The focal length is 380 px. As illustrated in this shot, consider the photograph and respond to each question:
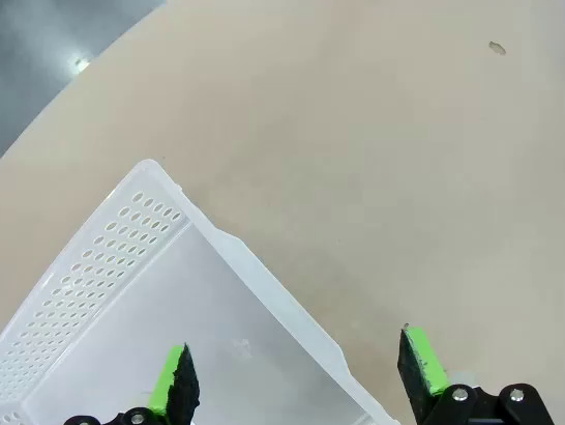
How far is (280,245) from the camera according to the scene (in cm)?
24.9

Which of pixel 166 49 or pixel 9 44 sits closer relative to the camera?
pixel 166 49

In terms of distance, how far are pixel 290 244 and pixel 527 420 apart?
0.609 feet

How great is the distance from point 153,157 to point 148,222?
66 millimetres

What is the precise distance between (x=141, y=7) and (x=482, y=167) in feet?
5.21

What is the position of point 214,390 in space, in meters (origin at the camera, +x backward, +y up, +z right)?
(-0.237, -0.123, -0.047)

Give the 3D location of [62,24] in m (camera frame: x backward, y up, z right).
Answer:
(-1.439, 0.923, -1.060)

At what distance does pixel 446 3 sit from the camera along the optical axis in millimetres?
264

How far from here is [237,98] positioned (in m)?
0.27

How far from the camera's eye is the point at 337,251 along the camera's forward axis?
0.24 metres

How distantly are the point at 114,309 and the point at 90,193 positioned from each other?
0.313ft

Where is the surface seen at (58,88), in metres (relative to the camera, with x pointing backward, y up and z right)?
(-1.354, 0.541, -0.959)

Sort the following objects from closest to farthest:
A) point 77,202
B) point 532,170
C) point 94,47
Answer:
point 532,170
point 77,202
point 94,47

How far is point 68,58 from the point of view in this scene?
1377 millimetres

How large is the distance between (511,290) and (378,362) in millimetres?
105

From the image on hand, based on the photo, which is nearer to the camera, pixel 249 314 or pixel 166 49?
pixel 249 314

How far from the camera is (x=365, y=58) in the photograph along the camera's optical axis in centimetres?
26.4

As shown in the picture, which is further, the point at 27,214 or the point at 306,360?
the point at 27,214

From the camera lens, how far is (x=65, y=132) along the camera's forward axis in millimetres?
294

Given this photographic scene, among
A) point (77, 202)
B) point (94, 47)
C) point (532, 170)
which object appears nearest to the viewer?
point (532, 170)

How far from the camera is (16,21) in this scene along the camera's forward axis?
1.54 meters

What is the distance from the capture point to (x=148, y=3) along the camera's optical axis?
4.456 ft

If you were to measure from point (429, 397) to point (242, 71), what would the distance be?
25.4 cm
